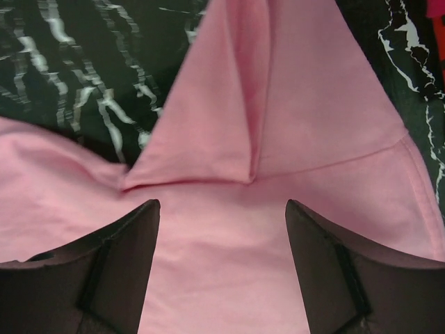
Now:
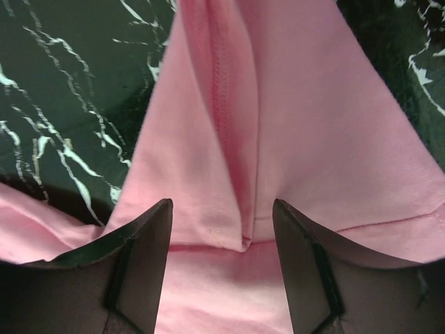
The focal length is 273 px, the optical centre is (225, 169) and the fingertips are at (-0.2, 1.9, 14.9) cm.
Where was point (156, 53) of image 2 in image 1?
[193, 20]
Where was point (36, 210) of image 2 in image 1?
[74, 151]
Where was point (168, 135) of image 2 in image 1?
[197, 84]
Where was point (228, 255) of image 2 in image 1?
[236, 186]
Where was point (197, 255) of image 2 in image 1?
[210, 186]
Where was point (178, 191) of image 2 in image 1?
[199, 132]
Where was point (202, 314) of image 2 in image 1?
[209, 243]
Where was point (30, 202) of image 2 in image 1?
[69, 144]
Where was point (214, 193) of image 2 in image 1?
[229, 132]
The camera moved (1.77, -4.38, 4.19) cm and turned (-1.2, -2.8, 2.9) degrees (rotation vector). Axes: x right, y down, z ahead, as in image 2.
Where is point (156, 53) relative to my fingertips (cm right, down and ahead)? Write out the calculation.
Same point in image 1: (193, 20)
Lens distortion: small
Without the rotation = (193, 20) rotated by (1.2, 2.8, -2.9) degrees = (198, 15)
Parallax in x = 198 - 156 = 42 px
Pixels from centre = 198 - 225 = -27 px
Depth = (focal length * move right - pixels from centre * move ahead) / parallax = (273 * 1.77 - (-27) * 4.19) / 42 = (483.21 - (-113.13)) / 42 = 596.34 / 42 = 14.2 cm
Right of the camera = (x - centre x) * depth / focal length = (156 - 225) * 14.2 / 273 = -3.6 cm
Down from the camera = (y - centre y) * depth / focal length = (53 - 169) * 14.2 / 273 = -6.0 cm
From the fingertips = (right, down, depth) - fingertips = (-3.6, -6.0, 14.2) - (-0.2, 1.9, 14.9) = (-3.4, -7.9, -0.7) cm
Between the fingers? no
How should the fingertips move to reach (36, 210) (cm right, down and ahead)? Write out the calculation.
Same point in image 1: (74, 151)
Lens distortion: small
Without the rotation = (74, 151) rotated by (1.2, 2.8, -2.9) degrees = (90, 153)
Parallax in y = 153 - 210 = -57 px
Pixels from centre = 153 - 169 = -16 px
Depth = (focal length * move down - pixels from centre * move ahead) / parallax = (273 * (-4.38) - (-16) * 4.19) / (-57) = (-1195.74 - (-67.04)) / (-57) = -1128.7 / (-57) = 19.8 cm
Right of the camera ≈ -13.9 cm
Down from the camera ≈ 3.0 cm
From the fingertips = (right, down, depth) - fingertips = (-13.9, 3.0, 19.8) - (-0.2, 1.9, 14.9) = (-13.7, 1.1, 4.9) cm
Between the fingers? no
